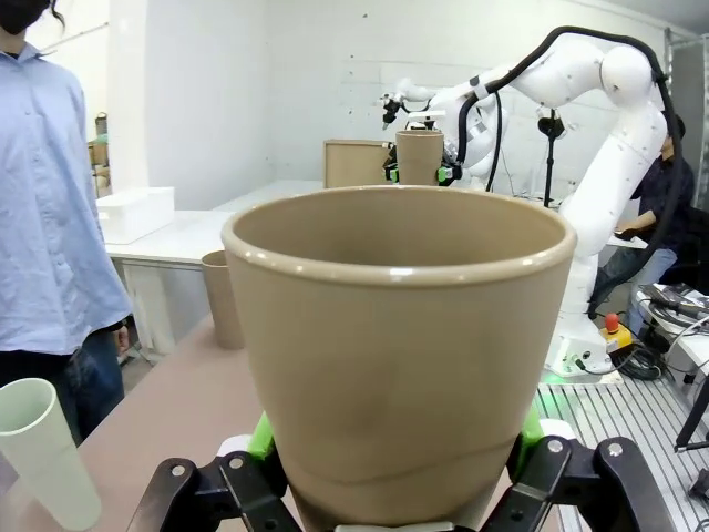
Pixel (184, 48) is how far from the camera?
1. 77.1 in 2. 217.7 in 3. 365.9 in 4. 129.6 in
1. 77.1 in
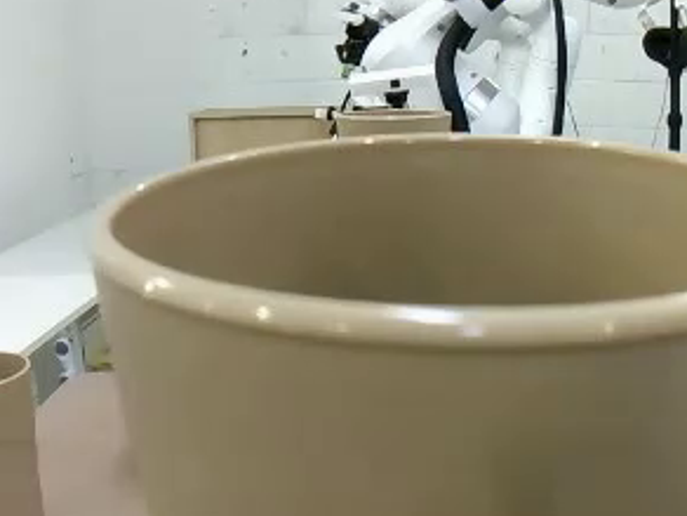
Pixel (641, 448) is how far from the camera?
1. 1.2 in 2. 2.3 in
2. 2.3 in
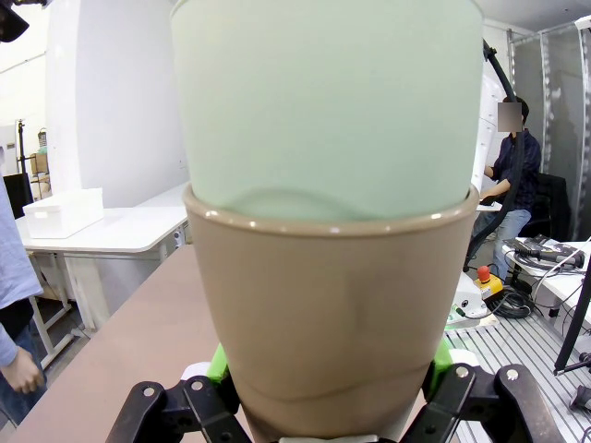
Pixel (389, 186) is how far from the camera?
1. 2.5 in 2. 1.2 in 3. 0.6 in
1. 2.5 in
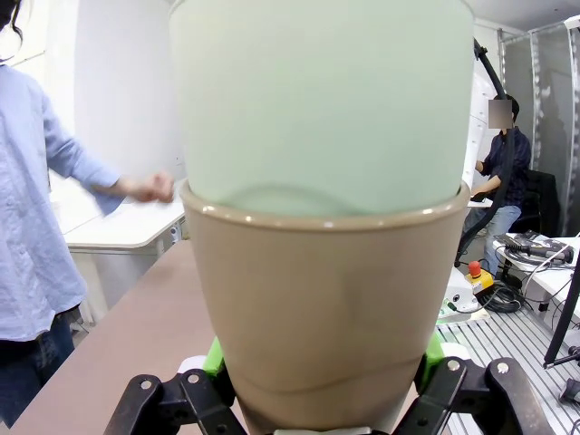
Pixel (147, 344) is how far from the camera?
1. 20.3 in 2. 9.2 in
1. 20.3 in
